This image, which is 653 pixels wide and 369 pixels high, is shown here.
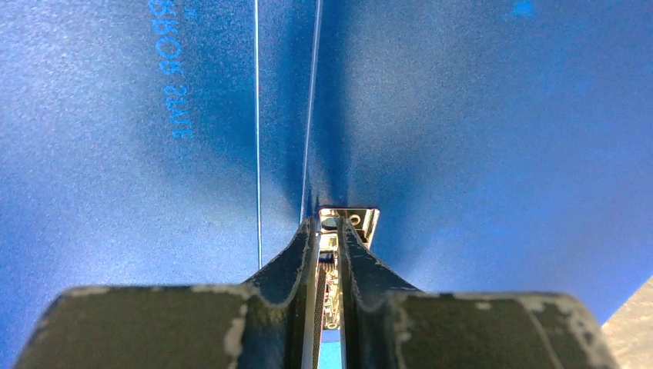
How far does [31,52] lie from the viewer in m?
0.101

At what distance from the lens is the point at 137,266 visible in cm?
16.1

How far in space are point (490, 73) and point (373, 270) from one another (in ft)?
0.292

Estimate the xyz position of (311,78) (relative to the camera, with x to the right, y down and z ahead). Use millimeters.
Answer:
(-7, -38, 117)

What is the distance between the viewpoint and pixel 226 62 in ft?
0.361

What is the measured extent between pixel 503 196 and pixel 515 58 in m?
0.069

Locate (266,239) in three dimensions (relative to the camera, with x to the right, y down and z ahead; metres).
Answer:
(-0.032, 0.026, 0.161)

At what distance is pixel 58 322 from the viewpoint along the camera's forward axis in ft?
0.105

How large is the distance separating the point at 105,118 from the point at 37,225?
0.066 m

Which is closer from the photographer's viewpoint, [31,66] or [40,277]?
[31,66]

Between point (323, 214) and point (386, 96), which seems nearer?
point (386, 96)

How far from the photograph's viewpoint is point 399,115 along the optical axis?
0.130 metres

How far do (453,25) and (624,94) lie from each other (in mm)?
86

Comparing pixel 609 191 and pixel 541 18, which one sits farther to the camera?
pixel 609 191

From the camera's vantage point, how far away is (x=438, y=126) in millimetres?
135

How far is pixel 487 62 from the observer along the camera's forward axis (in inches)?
4.79

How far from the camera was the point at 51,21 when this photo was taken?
0.097 m

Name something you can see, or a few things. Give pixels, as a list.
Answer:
- clip [350,219]
